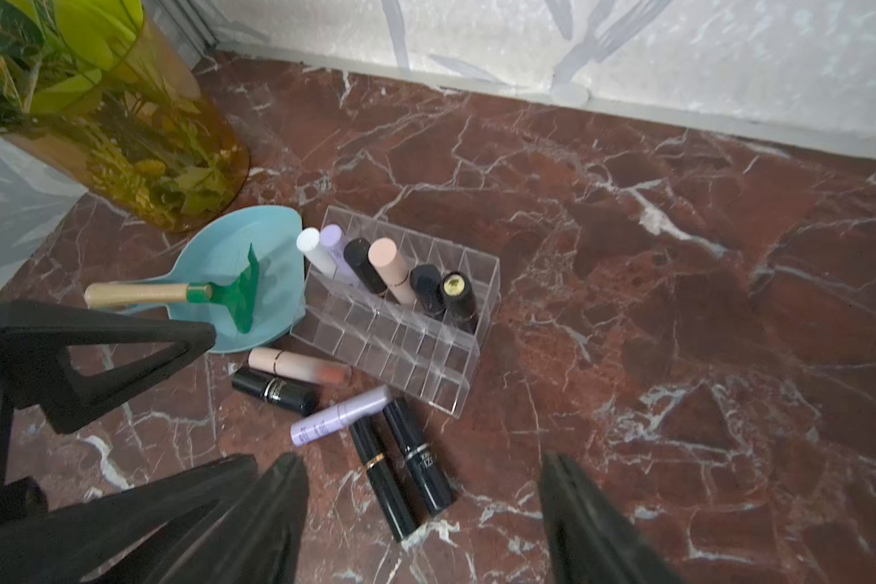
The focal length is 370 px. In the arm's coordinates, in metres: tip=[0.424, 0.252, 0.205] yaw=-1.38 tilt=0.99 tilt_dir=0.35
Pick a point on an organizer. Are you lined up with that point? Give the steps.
Organizer: at (409, 357)
Going straight down, the gripper lands at: (487, 474)
Gap right in the image ≈ -0.057 m
Gap up in the image ≈ 0.077 m
Image right, in the arm's axes = (cos(yaw), sin(yaw)) = (cos(-1.38), sin(-1.38)) = (0.190, -0.982)
Image up, in the arm's axes = (-sin(yaw), cos(yaw)) = (0.982, 0.190)
Move = gap right * image right + gap up * image up = -0.057 * (0.190, -0.982) + 0.077 * (0.982, 0.190) = (0.065, 0.071) m
Target = tip + move = (0.424, 0.252) + (0.065, 0.071) = (0.489, 0.323) m
Length of the move = sqrt(0.065^2 + 0.071^2) = 0.096 m
Lined up (within 0.02 m)? 0.096 >= 0.02, so no
